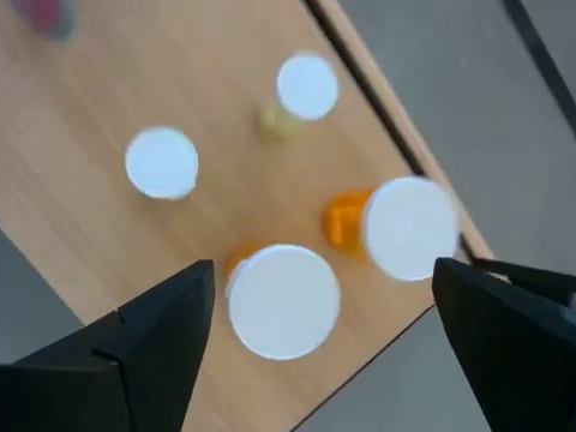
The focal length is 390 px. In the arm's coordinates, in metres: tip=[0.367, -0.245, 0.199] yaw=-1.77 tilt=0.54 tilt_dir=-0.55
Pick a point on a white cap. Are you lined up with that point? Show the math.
White cap: at (283, 294)
Where the gripper would land: (298, 277)
Offset right in the image ≈ -0.006 m
Offset up in the image ≈ -0.006 m
Image right, in the arm's axes = (cos(yaw), sin(yaw)) = (cos(-1.77), sin(-1.77)) = (-0.198, -0.980)
Image up, in the arm's axes = (-sin(yaw), cos(yaw)) = (0.980, -0.198)
Move = offset right × image right + offset up × image up = -0.006 × (-0.198, -0.980) + (-0.006) × (0.980, -0.198) = (-0.005, 0.007) m
Goal = tip + move = (0.367, -0.245) + (-0.005, 0.007) = (0.362, -0.238) m
Distance to move = √((-0.005)² + 0.007²) = 0.009 m
Lined up (within 0.02 m)? 0.009 < 0.02, so yes
